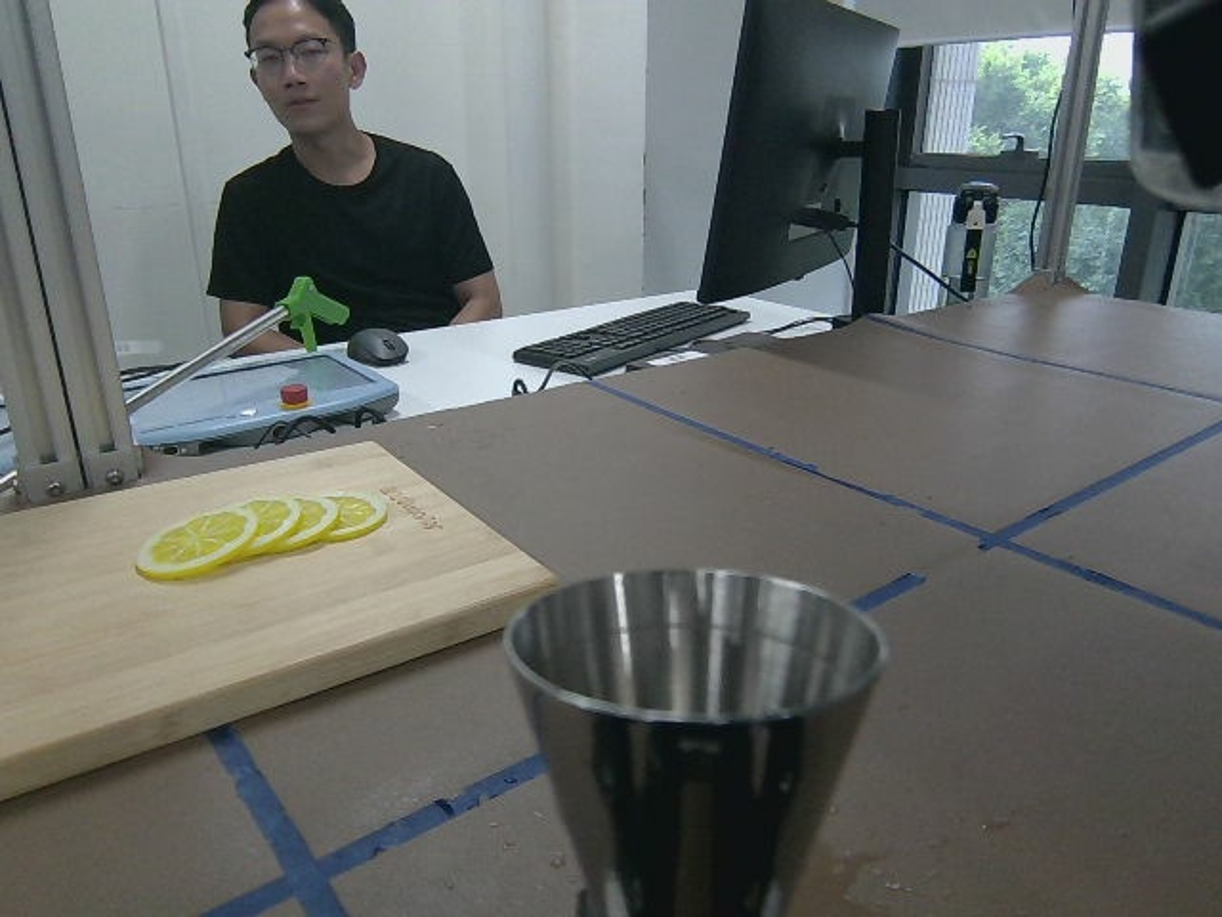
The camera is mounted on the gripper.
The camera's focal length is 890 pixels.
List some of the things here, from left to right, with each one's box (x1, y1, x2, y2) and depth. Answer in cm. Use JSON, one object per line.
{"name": "wooden cutting board", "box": [0, 443, 556, 799], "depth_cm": 35.7}
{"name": "yellow lemon slice", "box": [136, 506, 258, 581], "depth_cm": 44.3}
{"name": "yellow lemon slice", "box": [242, 497, 302, 556], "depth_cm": 46.0}
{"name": "yellow lemon slice", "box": [267, 497, 340, 552], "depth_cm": 47.1}
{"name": "yellow lemon slice", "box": [325, 491, 388, 543], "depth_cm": 48.6}
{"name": "black computer mouse", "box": [348, 329, 409, 367], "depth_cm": 125.2}
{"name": "silver metal cup", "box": [504, 569, 886, 917], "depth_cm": 9.3}
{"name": "black keyboard", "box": [514, 302, 750, 376], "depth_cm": 125.9}
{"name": "black computer monitor", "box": [697, 0, 897, 302], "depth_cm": 96.9}

